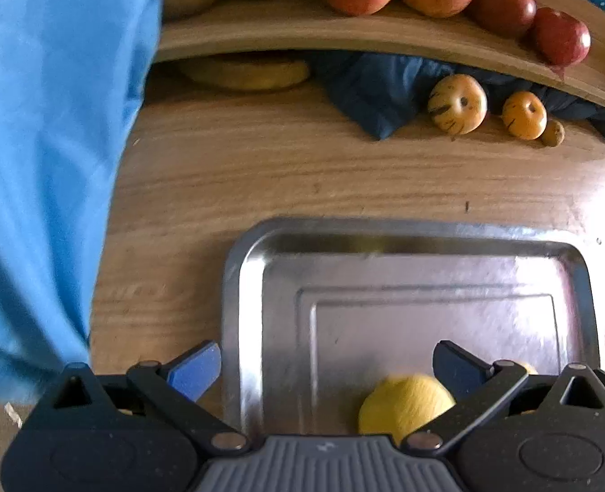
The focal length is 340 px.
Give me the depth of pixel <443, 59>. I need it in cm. about 22.0 centimeters
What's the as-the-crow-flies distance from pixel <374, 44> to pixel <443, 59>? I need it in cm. about 6.0 centimeters
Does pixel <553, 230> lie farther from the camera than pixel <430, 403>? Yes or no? yes
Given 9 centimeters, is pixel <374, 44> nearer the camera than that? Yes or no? no
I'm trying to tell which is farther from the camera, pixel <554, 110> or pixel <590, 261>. pixel <554, 110>
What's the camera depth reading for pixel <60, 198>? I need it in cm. about 16.6 centimeters
